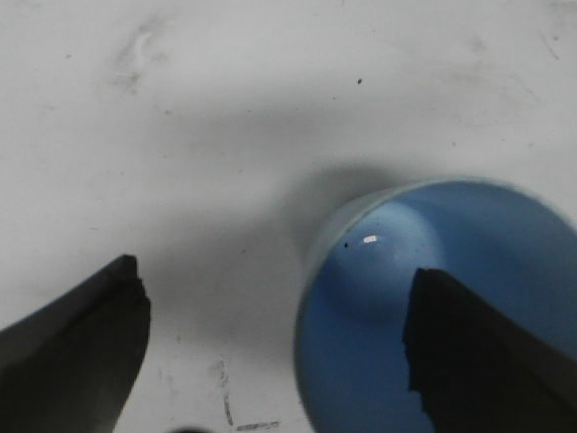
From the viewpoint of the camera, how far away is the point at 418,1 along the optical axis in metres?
0.191

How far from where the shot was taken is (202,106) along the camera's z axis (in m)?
0.188

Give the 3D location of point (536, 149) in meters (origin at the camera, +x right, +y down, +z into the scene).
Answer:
(0.099, -0.027, 0.198)

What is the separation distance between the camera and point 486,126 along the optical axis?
0.644 feet

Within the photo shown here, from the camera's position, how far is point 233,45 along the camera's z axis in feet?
0.614

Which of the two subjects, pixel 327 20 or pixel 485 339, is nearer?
pixel 485 339

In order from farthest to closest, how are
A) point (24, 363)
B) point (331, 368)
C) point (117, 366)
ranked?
point (331, 368) → point (117, 366) → point (24, 363)

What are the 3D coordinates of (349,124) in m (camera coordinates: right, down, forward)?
(0.024, -0.036, 0.193)

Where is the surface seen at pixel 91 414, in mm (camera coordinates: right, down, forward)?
(-35, 35, 91)

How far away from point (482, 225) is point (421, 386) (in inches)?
3.71

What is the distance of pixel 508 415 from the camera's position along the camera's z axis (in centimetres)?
8.1

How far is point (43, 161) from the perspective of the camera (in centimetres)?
18.6

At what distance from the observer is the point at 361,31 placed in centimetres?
19.0

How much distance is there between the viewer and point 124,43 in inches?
7.26

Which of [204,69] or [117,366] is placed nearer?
[117,366]

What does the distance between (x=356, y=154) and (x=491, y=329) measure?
11.5cm

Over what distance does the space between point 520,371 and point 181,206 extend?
0.139 metres

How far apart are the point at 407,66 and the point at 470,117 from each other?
3.3 cm

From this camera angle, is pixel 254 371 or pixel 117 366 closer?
pixel 117 366

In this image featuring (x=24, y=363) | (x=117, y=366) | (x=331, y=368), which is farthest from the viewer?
(x=331, y=368)

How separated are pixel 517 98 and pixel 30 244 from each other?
19.7cm

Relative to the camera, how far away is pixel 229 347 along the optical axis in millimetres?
196

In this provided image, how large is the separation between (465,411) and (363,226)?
0.107 meters
